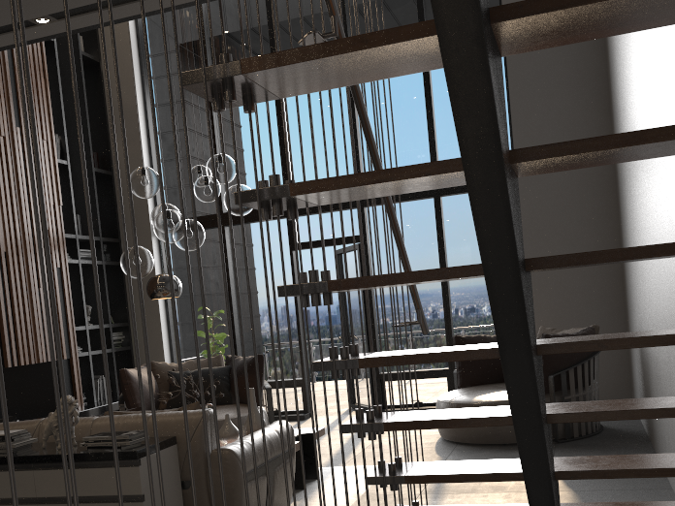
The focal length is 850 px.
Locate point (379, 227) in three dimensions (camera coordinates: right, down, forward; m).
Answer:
(0.47, -0.28, 9.79)

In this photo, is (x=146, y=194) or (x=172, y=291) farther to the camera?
(x=146, y=194)

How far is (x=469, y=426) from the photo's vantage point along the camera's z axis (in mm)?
2557

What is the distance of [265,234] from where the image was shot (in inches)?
400

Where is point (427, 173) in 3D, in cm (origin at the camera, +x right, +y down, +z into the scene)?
(19, -17, 189)

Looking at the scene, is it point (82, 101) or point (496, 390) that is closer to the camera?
point (496, 390)

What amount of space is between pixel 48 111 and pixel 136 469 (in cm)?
614

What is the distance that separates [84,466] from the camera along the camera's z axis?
3.82m

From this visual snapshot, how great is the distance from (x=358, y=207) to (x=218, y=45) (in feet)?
26.3

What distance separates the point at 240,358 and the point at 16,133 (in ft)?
10.2

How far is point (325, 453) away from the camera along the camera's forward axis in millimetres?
7296

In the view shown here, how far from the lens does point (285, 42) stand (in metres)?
10.2

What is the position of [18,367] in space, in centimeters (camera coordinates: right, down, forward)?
(-322, 115, 833)

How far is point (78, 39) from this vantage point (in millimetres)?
10047

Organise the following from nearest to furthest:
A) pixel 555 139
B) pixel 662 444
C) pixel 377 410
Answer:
1. pixel 377 410
2. pixel 662 444
3. pixel 555 139

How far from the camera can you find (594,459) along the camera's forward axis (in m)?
2.84

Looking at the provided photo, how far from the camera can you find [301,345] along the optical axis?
9870 mm

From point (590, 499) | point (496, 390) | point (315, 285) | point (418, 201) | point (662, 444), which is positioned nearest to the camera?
point (315, 285)

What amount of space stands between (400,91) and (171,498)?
6.69 meters

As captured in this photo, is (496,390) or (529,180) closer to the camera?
(496,390)

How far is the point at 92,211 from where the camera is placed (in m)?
9.93

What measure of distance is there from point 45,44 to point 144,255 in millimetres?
4671

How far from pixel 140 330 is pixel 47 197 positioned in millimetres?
2257
